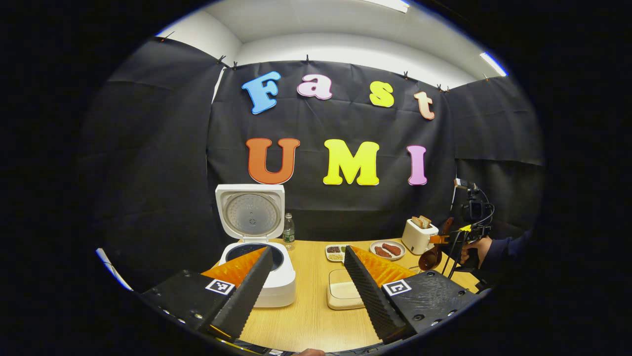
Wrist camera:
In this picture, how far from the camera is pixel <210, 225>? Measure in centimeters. 77.8
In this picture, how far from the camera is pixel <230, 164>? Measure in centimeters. 81.8
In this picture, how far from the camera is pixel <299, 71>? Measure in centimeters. 79.9
